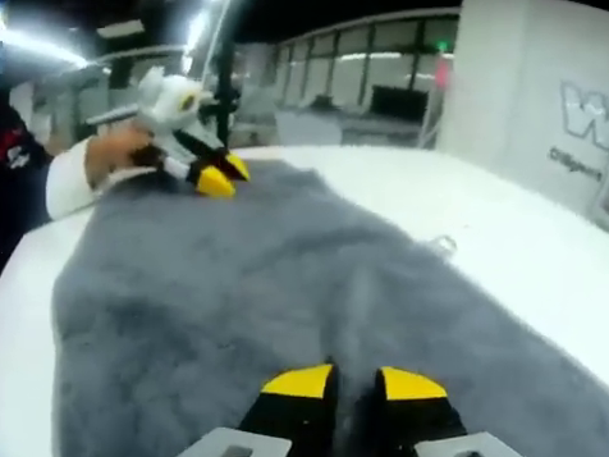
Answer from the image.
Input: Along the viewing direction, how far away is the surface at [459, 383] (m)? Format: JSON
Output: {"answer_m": 0.1}
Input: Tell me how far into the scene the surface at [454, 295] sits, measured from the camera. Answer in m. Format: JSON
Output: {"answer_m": 0.2}
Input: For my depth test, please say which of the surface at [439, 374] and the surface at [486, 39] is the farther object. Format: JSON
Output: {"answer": "surface at [486, 39]"}
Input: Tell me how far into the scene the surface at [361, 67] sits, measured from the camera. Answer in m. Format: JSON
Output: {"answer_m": 3.8}
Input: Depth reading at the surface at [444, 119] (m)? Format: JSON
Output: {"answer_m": 2.2}
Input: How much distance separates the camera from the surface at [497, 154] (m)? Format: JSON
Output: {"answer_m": 1.9}
